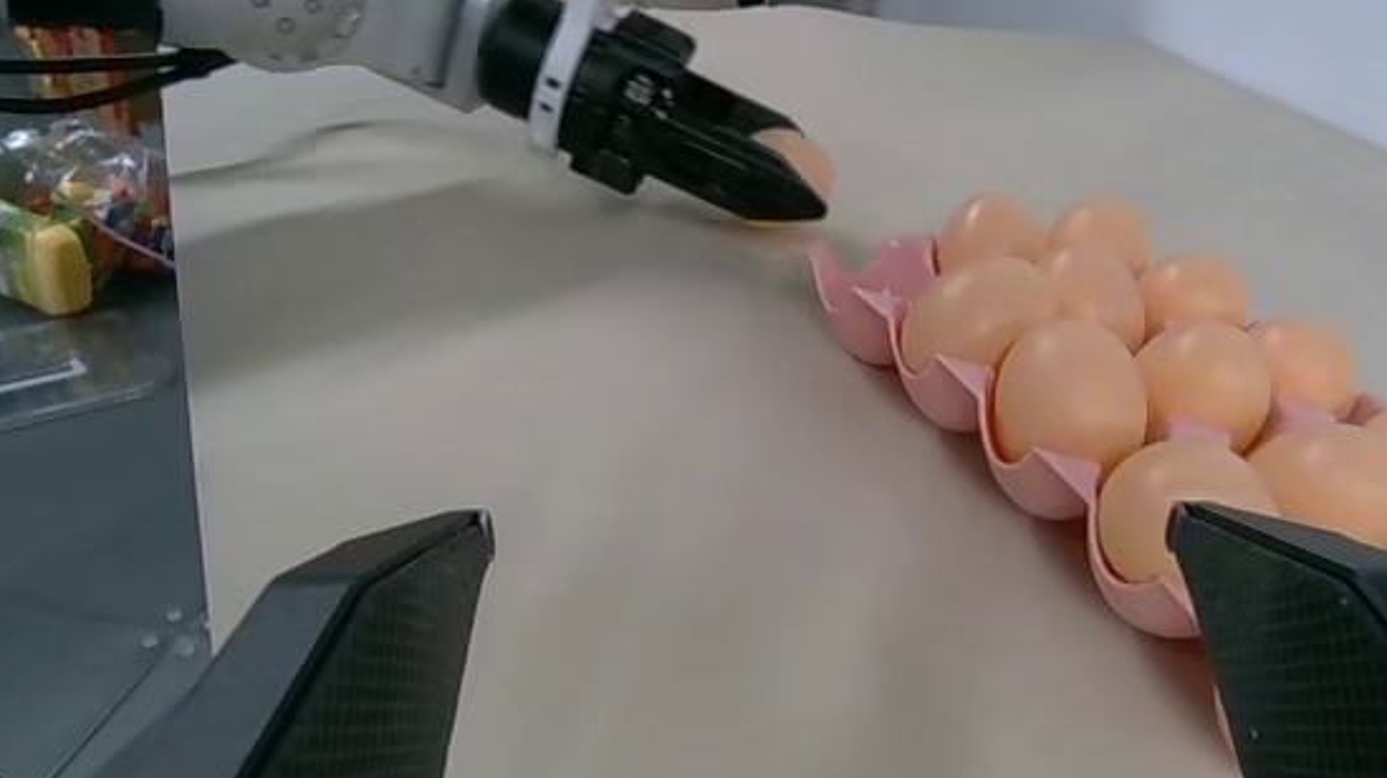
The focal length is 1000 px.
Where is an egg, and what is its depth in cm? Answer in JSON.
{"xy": [1067, 397], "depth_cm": 25.6}
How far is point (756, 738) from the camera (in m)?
0.212
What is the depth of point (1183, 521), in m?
0.101
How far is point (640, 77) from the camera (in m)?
0.362
